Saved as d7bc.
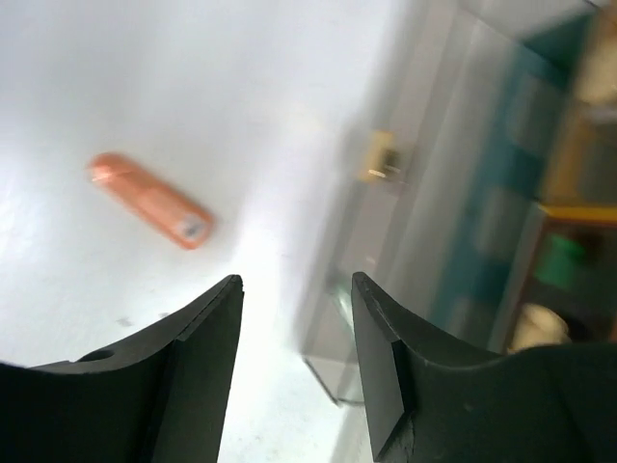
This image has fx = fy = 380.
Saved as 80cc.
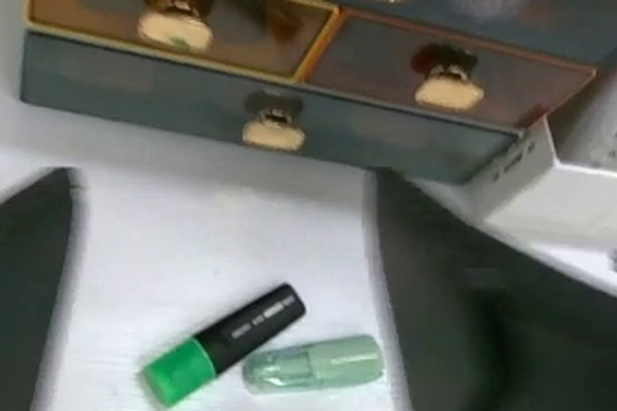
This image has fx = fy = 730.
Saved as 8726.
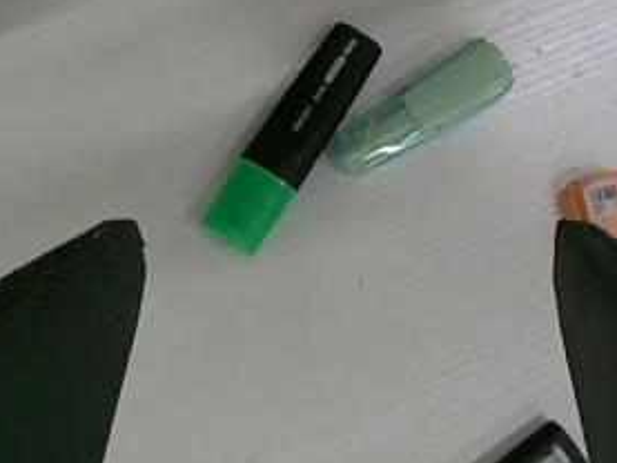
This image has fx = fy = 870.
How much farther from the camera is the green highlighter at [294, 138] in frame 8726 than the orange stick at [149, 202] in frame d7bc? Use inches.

4.1 inches

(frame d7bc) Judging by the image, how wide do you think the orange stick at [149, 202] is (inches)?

roughly 1.1 inches

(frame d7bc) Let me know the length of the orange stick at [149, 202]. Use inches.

roughly 3.5 inches

